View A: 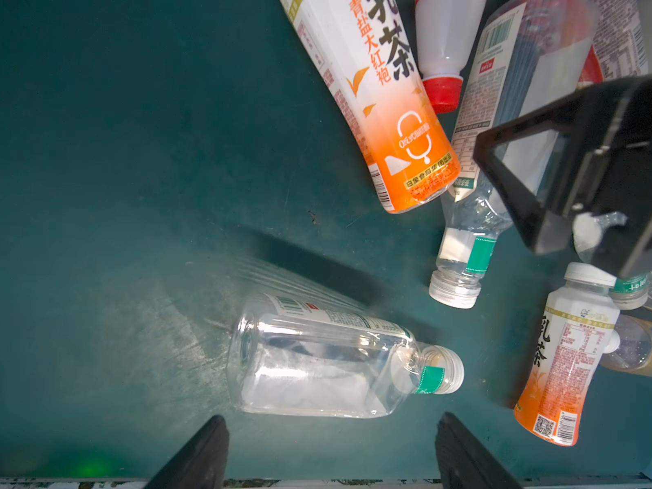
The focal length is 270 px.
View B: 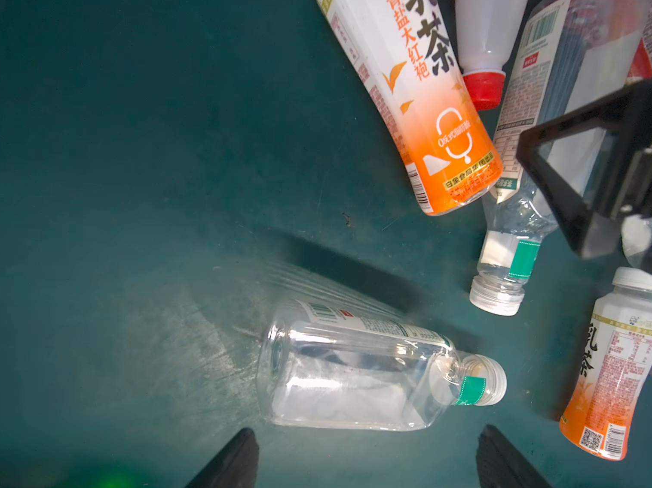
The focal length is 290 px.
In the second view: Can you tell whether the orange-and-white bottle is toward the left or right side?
right
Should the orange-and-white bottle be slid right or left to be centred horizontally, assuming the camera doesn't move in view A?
left
